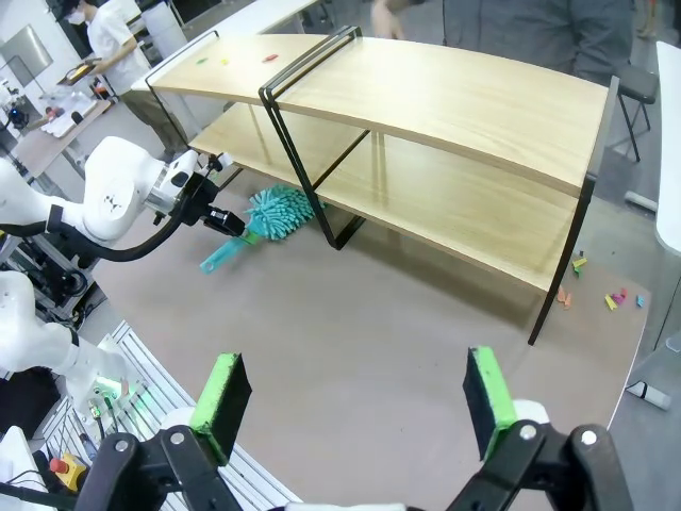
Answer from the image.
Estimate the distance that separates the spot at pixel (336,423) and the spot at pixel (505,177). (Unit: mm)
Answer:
461mm
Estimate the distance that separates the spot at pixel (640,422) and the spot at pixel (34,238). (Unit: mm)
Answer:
2964mm
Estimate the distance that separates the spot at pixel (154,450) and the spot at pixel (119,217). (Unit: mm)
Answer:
564mm
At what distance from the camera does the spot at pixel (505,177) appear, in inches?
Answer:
21.5in
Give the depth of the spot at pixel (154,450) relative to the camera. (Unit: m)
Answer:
0.088m
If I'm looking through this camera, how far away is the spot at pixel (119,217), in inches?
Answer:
21.5in
